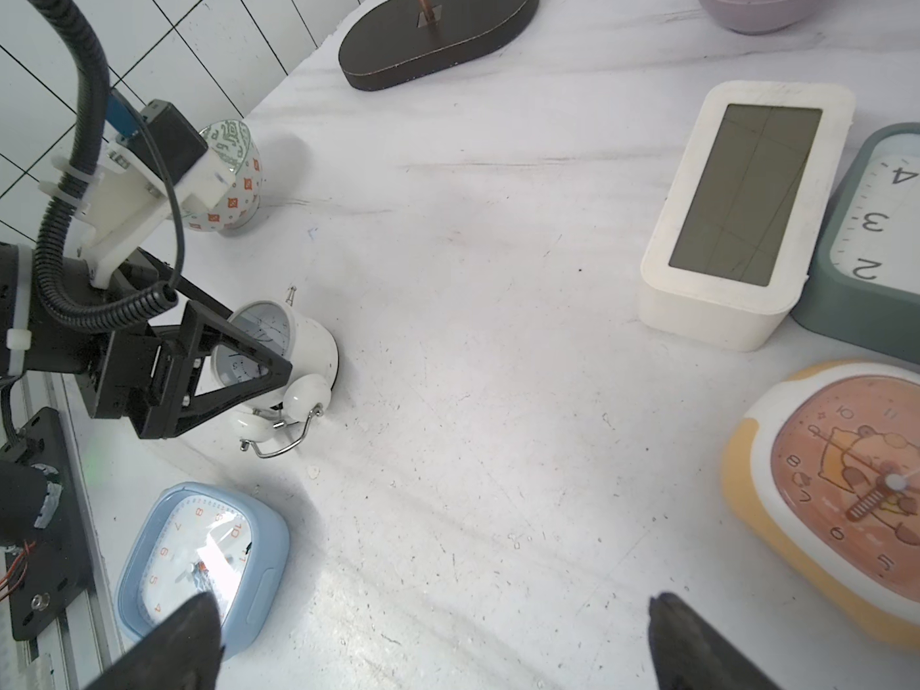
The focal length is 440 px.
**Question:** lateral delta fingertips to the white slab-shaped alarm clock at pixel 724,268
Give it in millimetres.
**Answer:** Roughly 147 millimetres to the right for the white slab-shaped alarm clock at pixel 724,268.

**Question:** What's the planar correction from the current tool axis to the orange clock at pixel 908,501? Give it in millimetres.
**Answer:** In the gripper frame, pointing the fingers straight at the orange clock at pixel 908,501 calls for a shift of 188 millimetres to the right and 36 millimetres down.

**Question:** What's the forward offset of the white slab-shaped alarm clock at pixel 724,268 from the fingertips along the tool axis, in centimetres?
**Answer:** 16.2 centimetres.

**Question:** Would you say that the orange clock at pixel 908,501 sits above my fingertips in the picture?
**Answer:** Yes.

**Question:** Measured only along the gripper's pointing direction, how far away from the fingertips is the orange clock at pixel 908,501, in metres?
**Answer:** Around 0.074 metres forward.

